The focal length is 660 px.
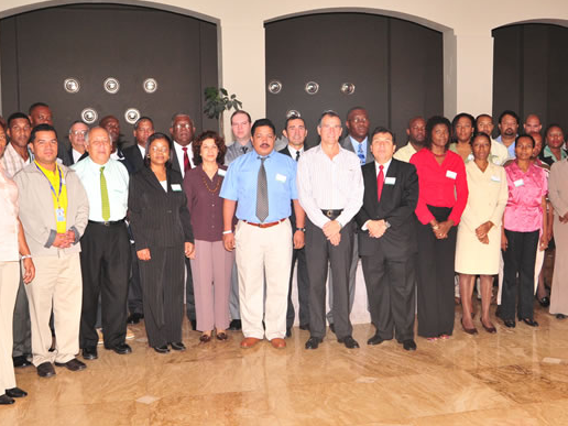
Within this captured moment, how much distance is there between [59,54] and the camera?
10.5 metres

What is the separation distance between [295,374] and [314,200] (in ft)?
4.47

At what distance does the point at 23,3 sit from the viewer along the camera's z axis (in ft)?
31.4

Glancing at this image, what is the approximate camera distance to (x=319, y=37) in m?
11.1

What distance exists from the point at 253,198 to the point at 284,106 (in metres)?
6.09

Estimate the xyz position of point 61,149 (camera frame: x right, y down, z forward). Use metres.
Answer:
(-2.03, -0.58, 6.14)

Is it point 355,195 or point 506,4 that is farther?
point 506,4

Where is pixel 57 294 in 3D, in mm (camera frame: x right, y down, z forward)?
(-1581, 572, 4705)

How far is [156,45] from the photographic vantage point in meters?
10.7

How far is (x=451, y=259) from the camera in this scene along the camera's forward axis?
210 inches

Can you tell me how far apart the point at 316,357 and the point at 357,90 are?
23.3ft

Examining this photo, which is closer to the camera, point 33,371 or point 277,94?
point 33,371

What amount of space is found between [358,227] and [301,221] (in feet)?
1.52

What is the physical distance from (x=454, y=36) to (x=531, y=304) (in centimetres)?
628

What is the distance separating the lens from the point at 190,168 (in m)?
5.68

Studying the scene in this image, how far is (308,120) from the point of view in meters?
11.0

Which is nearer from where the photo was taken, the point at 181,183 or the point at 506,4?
the point at 181,183

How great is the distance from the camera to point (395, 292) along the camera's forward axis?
5153 millimetres

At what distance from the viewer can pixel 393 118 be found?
37.4 feet

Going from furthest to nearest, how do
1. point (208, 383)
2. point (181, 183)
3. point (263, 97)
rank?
point (263, 97)
point (181, 183)
point (208, 383)

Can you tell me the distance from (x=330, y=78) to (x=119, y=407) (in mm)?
8059

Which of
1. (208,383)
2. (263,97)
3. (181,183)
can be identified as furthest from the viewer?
(263,97)

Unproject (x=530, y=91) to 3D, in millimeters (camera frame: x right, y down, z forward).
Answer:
(4486, -2208, 11747)
